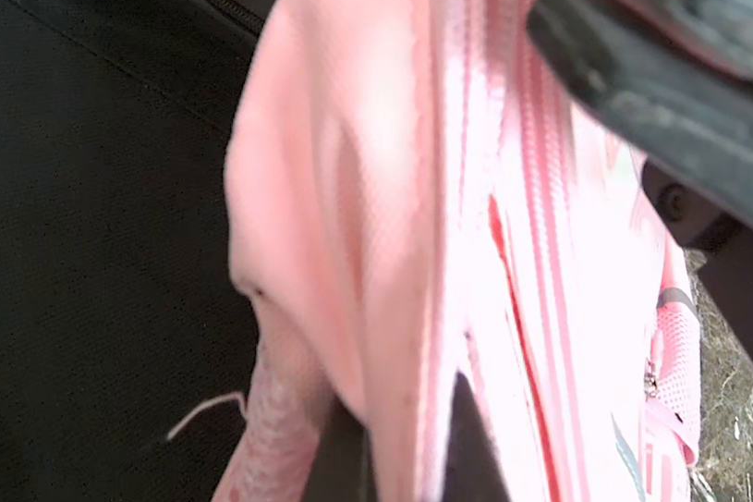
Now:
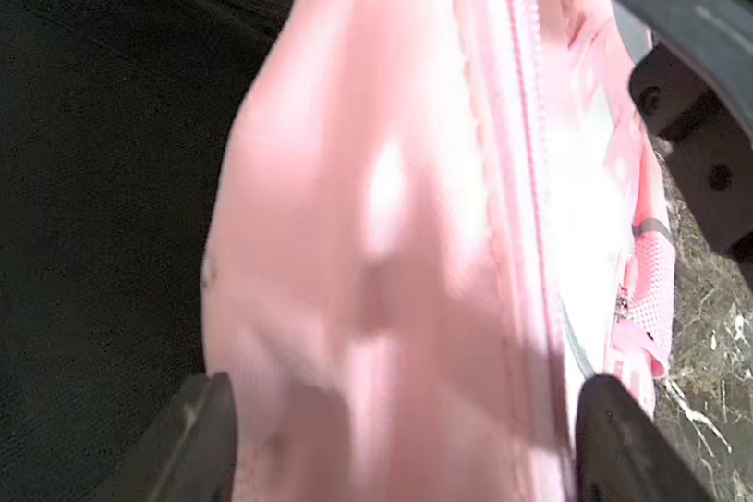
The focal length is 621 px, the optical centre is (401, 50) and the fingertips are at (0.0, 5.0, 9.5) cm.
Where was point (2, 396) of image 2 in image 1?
[17, 481]
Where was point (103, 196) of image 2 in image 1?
[130, 245]
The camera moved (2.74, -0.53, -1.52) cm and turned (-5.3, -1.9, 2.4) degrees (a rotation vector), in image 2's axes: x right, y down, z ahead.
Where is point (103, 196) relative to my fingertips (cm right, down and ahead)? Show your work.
In image 1: (130, 245)
Lens distortion: small
Corrected for the turn = (130, 245) rotated by (5.3, 1.9, -2.4) degrees = (167, 192)
Shift in x = 167 - 103 = 64 px
Pixels from centre = 167 - 401 = -234 px
Depth = (focal length * move right - pixels from centre * move ahead) / shift = (621 * 2.74 - (-234) * (-1.52)) / 64 = (1701.54 - 355.68) / 64 = 1345.86 / 64 = 21.0 cm
Right of the camera ≈ -10.1 cm
Down from the camera ≈ 4.6 cm
From the fingertips = (right, down, depth) - fingertips = (-10.1, 4.6, 21.0) - (0.0, 5.0, 9.5) = (-10.1, -0.4, 11.5) cm
Between the fingers? no
